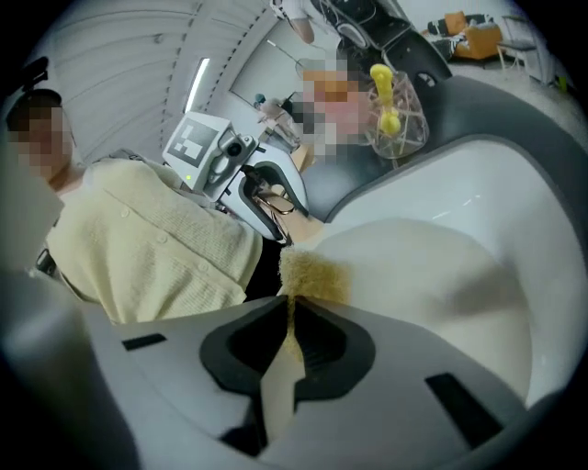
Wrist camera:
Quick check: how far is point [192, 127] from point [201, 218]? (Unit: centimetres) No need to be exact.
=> about 16 centimetres
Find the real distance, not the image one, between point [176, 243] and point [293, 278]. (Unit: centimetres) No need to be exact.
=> about 19 centimetres
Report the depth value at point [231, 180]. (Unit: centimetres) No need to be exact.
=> about 17 centimetres
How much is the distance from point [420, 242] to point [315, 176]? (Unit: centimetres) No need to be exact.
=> about 25 centimetres
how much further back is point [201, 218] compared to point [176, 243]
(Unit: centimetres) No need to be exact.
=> about 5 centimetres
